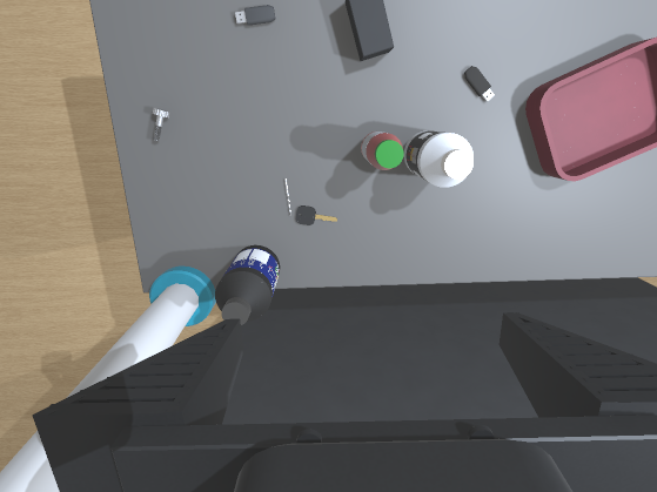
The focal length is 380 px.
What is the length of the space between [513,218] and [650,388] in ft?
1.642

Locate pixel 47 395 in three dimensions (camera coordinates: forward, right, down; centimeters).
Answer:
(150.6, -108.6, 57.5)

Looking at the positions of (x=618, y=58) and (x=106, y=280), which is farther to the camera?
(x=106, y=280)

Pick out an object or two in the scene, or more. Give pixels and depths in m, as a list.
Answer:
- bolt [159, 121]: 0.478 m
- USB stick [478, 82]: 0.470 m
- block [369, 21]: 0.420 m
- plug [255, 15]: 0.443 m
- key [310, 215]: 0.530 m
- bottle [382, 150]: 0.400 m

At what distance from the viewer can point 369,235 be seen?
1.784ft

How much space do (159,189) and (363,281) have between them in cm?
31.7

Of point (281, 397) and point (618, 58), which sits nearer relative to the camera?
point (618, 58)

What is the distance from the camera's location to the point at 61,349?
1.442m

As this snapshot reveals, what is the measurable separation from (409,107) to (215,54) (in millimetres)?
255

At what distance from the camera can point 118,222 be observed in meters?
1.287

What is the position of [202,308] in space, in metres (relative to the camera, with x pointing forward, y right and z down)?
(0.556, -0.183, 0.090)

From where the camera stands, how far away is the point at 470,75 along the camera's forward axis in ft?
1.533

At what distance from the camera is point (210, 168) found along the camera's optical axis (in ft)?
1.675

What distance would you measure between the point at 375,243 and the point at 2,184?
133.7cm

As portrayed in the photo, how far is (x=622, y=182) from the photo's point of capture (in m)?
0.522

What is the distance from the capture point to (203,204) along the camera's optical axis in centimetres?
52.7

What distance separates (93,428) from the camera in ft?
0.273
